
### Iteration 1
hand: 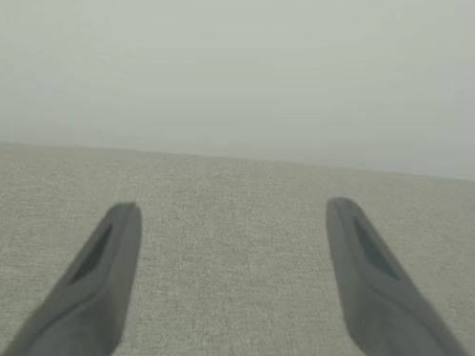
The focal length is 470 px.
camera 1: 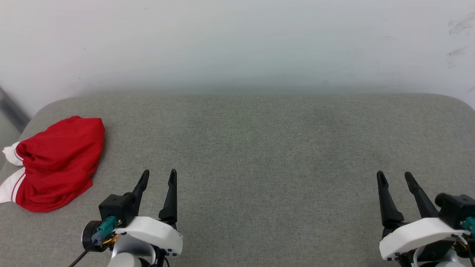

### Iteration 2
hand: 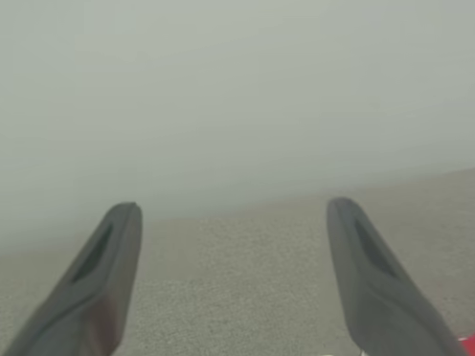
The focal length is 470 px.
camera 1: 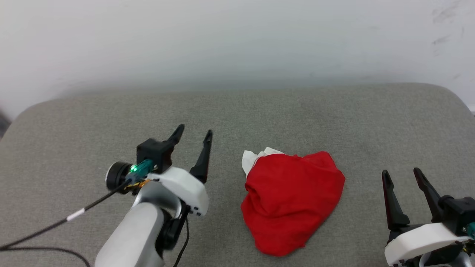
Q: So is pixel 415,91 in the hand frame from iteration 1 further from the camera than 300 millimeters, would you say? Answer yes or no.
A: Yes

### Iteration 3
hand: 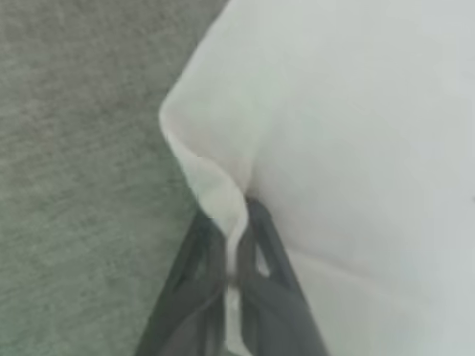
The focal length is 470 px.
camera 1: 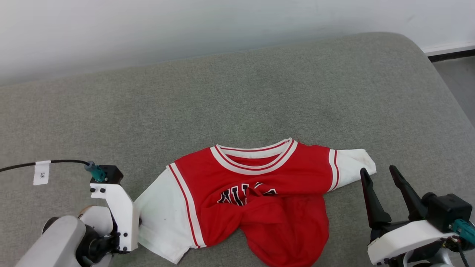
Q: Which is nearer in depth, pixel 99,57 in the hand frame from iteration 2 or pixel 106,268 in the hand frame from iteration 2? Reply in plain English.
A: Of pixel 99,57 in the hand frame from iteration 2 and pixel 106,268 in the hand frame from iteration 2, nearest the camera position is pixel 106,268 in the hand frame from iteration 2.
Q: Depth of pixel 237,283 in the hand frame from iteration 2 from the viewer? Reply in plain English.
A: Looking through the camera, pixel 237,283 in the hand frame from iteration 2 is about 377 millimeters away.
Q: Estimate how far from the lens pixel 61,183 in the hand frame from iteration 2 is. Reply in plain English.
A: Seen from the camera, pixel 61,183 in the hand frame from iteration 2 lies at a depth of 586 millimeters.
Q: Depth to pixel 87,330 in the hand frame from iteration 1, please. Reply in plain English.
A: The distance between the camera and pixel 87,330 in the hand frame from iteration 1 comes out to 77 millimeters.
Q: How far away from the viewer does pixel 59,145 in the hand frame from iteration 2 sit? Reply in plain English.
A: The scene depth at pixel 59,145 in the hand frame from iteration 2 is 563 millimeters.
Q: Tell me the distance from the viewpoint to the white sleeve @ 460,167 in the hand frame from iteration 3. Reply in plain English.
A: From where the picture was taken, the white sleeve @ 460,167 in the hand frame from iteration 3 is about 99 millimeters away.
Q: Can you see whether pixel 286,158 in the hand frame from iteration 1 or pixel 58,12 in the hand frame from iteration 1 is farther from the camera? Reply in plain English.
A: Of pixel 286,158 in the hand frame from iteration 1 and pixel 58,12 in the hand frame from iteration 1, the one with the larger depth is pixel 286,158 in the hand frame from iteration 1.
